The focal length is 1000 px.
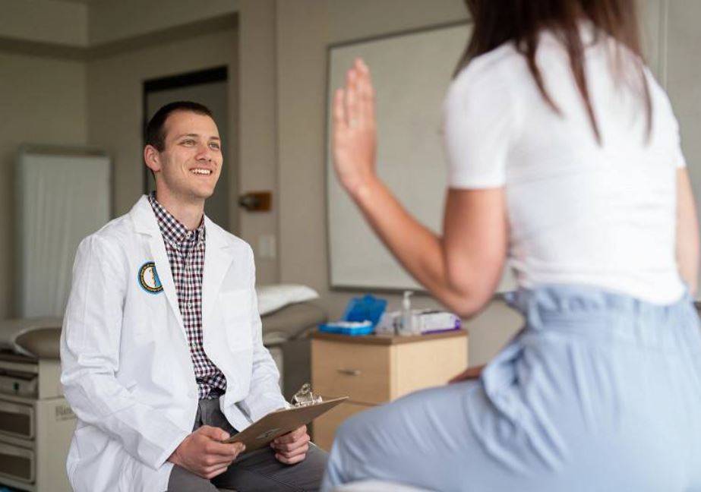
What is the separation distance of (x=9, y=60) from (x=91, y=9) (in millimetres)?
801

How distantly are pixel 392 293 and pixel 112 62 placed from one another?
3655mm

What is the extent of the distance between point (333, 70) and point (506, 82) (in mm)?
4232

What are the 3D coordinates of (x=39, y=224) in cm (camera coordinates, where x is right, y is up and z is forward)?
(-222, 15, 713)

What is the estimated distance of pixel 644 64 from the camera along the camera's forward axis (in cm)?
123

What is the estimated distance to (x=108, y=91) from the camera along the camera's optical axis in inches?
301

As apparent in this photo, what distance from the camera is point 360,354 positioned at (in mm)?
4219

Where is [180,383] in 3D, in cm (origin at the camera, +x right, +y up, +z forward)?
(-39, -32, 231)

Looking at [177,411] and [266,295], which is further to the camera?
[266,295]

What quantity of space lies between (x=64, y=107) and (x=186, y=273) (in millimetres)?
5664

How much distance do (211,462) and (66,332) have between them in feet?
1.53

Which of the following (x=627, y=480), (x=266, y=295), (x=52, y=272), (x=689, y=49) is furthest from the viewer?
(x=52, y=272)

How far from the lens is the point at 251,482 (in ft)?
7.86

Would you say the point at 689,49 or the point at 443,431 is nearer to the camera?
the point at 443,431

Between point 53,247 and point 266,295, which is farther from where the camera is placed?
point 53,247

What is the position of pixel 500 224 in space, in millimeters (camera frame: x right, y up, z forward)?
(173, 25, 1153)

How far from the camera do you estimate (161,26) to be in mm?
6582

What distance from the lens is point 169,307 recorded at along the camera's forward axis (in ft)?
7.77

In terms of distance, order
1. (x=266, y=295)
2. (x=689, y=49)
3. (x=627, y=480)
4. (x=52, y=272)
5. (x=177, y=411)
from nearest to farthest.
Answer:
(x=627, y=480), (x=177, y=411), (x=689, y=49), (x=266, y=295), (x=52, y=272)

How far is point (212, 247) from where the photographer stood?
2.53 m

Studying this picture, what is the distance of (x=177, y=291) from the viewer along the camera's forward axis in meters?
2.44

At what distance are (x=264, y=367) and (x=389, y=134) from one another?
8.43 feet

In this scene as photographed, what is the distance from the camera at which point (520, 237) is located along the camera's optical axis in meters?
1.16
